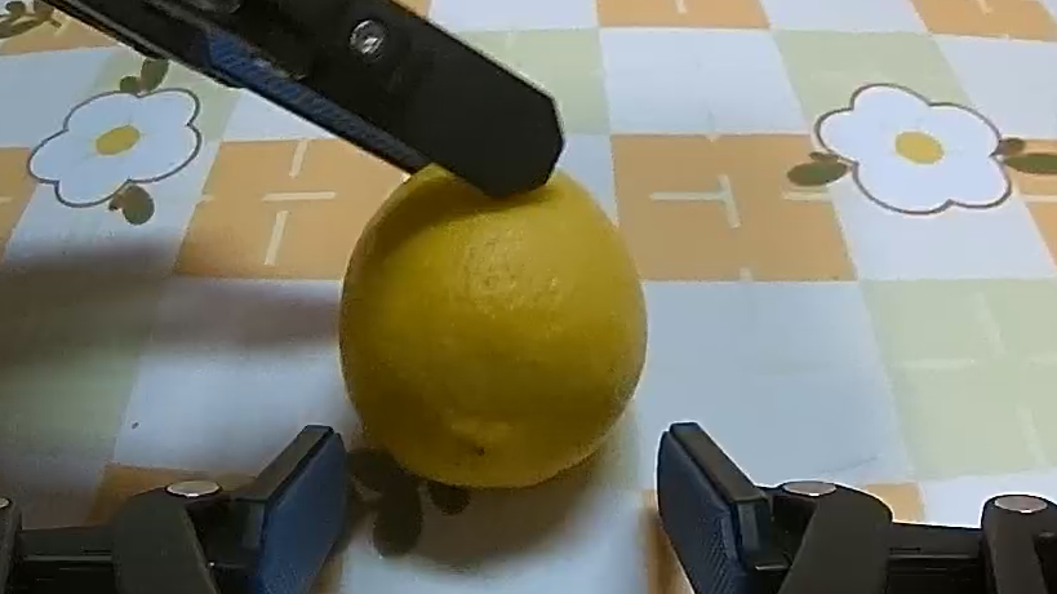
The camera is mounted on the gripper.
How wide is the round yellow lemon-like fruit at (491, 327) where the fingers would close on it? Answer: 4.5 centimeters.
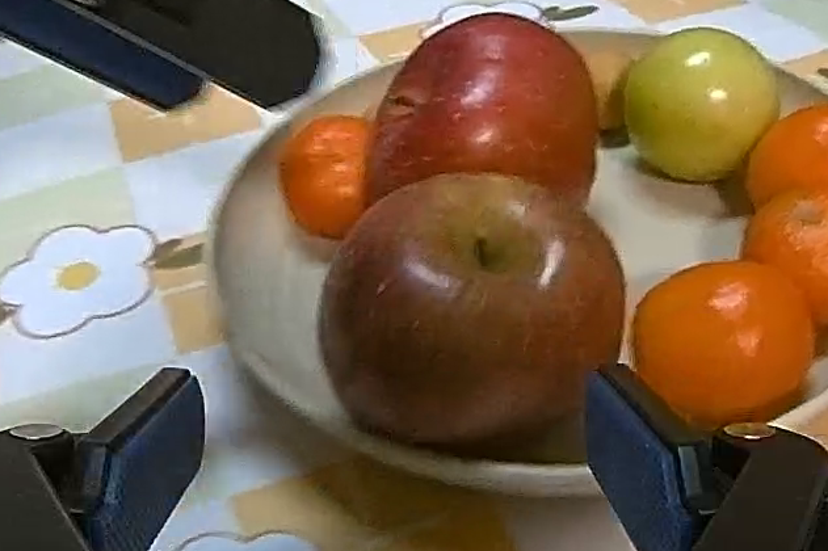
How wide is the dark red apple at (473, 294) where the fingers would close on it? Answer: 6.4 centimeters.
